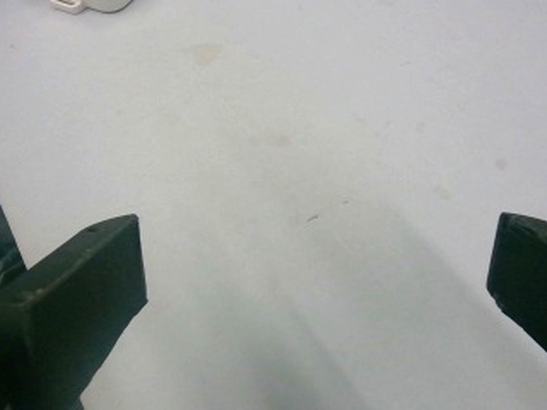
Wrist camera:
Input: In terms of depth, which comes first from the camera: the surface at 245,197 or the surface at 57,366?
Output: surface at 57,366
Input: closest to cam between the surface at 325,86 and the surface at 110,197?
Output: surface at 110,197
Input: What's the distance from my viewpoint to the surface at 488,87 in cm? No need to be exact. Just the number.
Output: 24
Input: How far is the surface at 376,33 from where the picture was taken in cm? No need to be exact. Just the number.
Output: 26
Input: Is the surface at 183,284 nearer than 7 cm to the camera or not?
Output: No.
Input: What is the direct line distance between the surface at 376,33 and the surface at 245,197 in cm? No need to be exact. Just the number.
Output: 17
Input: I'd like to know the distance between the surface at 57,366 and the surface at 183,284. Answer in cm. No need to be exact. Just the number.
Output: 10
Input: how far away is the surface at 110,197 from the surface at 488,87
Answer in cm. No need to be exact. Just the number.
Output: 24
